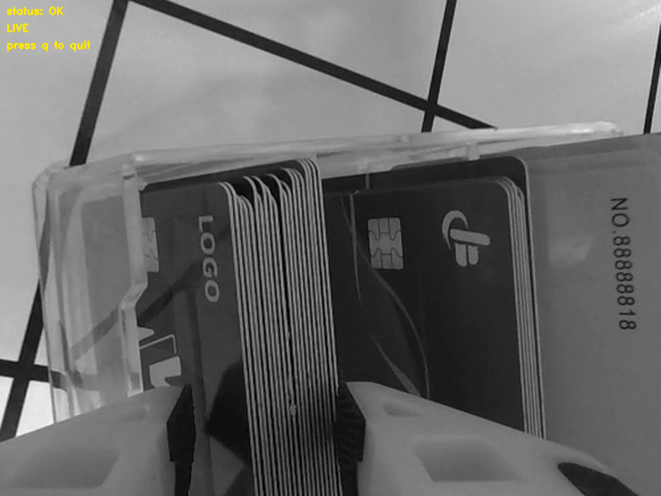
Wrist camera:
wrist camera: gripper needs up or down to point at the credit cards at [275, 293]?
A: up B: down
A
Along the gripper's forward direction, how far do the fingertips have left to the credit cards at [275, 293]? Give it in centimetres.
0.7 centimeters.
